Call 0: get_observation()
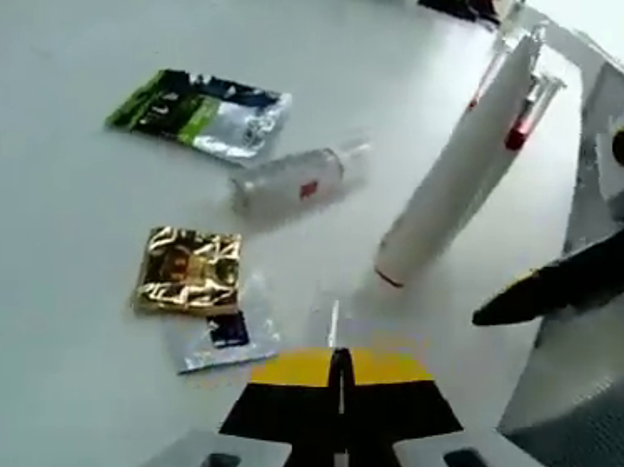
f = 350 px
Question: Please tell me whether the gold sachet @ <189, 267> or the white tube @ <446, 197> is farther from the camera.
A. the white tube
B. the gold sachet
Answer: B

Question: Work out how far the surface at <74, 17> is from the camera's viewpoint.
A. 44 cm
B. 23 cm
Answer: A

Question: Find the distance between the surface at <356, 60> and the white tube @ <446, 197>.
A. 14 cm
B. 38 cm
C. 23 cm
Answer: B

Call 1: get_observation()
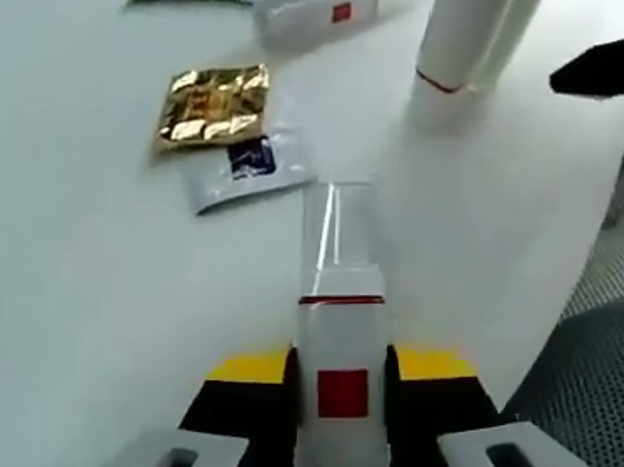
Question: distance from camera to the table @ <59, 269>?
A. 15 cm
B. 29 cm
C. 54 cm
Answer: A

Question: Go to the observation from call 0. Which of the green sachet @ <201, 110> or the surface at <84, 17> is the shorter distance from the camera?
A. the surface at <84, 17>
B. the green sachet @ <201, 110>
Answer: B

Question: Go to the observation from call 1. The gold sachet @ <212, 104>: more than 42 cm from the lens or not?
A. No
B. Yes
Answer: A

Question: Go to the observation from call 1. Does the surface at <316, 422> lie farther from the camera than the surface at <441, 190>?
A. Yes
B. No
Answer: B

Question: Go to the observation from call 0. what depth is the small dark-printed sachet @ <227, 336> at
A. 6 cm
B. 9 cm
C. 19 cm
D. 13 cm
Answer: C

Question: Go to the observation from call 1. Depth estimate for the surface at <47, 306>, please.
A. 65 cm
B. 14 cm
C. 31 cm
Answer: B

